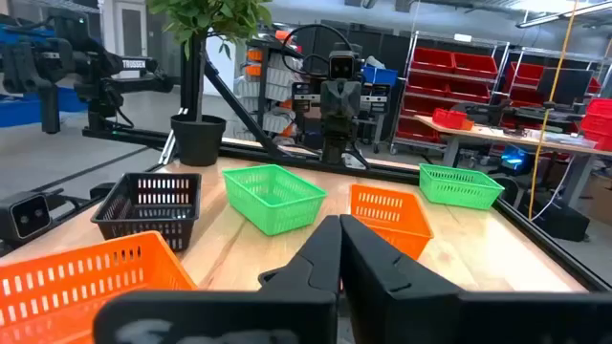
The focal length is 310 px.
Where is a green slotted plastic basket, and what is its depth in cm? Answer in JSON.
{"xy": [285, 213], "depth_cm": 43.5}
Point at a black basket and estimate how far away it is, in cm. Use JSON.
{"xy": [151, 204], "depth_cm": 47.9}
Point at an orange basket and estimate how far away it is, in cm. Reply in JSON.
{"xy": [385, 208], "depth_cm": 52.9}
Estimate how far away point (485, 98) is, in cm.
372.7
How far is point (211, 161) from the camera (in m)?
0.688
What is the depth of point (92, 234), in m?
0.394
